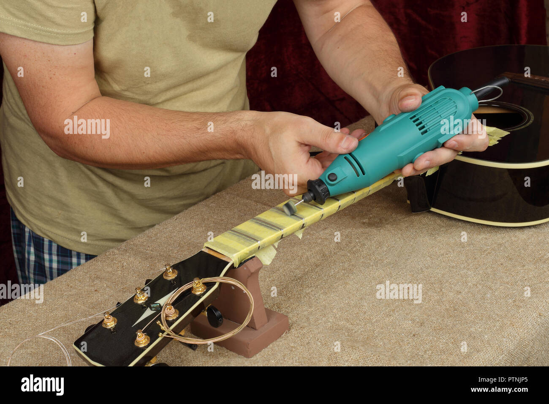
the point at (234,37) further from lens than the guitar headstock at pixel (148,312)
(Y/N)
Y
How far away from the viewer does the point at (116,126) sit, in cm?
90.8 centimeters, roughly.
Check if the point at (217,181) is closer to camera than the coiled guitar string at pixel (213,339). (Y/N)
N
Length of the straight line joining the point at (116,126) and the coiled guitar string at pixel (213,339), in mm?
264 millimeters or so.
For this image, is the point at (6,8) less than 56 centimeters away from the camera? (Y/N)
N
